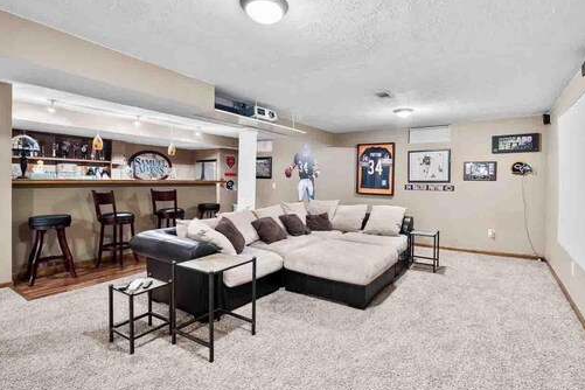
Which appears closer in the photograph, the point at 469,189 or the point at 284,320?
the point at 284,320

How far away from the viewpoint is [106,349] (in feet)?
7.71

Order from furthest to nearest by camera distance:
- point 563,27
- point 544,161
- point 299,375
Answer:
point 544,161 → point 563,27 → point 299,375

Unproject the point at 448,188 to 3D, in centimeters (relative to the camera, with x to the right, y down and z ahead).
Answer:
(290, -11, 619)

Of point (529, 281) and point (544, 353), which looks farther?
point (529, 281)

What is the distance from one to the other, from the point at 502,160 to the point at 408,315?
402 centimetres

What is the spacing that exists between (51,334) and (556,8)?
14.1 ft

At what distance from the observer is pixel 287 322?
9.45 feet

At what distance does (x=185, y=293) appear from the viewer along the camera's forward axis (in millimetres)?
3020

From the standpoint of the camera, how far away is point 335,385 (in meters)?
1.98

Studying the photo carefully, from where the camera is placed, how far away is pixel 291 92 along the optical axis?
4389mm

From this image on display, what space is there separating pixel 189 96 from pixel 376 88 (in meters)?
2.20

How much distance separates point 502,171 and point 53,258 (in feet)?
22.4

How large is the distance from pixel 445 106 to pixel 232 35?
3540 millimetres

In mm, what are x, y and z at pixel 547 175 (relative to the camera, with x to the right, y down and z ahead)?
(3967, -292, 5234)

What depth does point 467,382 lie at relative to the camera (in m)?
2.03

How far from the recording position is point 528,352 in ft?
7.94

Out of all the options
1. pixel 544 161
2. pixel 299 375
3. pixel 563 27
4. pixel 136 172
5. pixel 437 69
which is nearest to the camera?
pixel 299 375

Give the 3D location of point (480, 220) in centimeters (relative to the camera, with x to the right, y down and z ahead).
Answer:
(332, 45, 589)

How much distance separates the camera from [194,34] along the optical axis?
2674 mm

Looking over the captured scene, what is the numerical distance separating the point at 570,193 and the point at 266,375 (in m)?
3.46

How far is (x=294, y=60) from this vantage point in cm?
321

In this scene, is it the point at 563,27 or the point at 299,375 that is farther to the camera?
the point at 563,27
